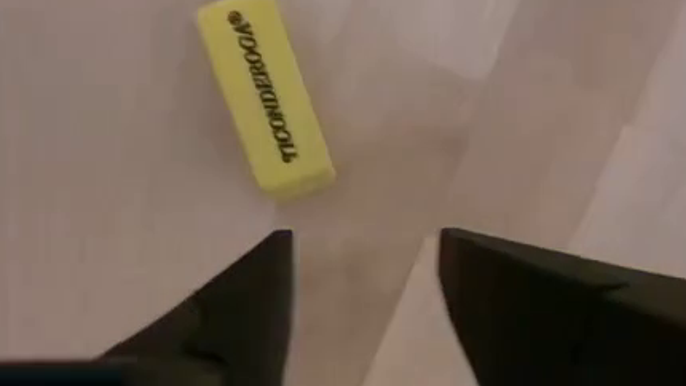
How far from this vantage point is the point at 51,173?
0.142 m

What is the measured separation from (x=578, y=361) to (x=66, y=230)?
0.445 ft

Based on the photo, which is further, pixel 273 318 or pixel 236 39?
pixel 236 39

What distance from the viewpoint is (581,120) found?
0.518 feet

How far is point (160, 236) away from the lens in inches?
5.91

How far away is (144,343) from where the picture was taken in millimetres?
61

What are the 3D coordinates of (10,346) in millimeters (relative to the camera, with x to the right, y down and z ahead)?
(-100, 46, 153)

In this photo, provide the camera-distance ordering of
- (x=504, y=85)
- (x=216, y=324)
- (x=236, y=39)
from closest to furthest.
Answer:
(x=216, y=324) → (x=236, y=39) → (x=504, y=85)

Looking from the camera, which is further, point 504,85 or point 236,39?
point 504,85

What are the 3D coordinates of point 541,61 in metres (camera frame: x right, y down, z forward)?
(0.058, -0.039, 0.152)

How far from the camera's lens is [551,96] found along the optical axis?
15.5cm

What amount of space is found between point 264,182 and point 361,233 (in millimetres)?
35

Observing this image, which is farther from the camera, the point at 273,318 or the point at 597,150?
the point at 597,150

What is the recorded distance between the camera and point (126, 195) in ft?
0.479

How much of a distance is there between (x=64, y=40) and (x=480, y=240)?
0.117 metres

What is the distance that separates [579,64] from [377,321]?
0.324 ft

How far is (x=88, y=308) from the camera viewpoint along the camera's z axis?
0.153 meters

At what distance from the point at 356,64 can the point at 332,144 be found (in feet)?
0.078

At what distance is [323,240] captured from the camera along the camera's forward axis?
0.515 feet

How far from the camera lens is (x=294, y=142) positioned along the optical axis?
14.0cm

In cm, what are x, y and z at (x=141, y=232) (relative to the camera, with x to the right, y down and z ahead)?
(-5.9, 1.1, 14.9)

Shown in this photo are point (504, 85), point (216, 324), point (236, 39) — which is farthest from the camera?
point (504, 85)

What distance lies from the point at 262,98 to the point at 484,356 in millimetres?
83
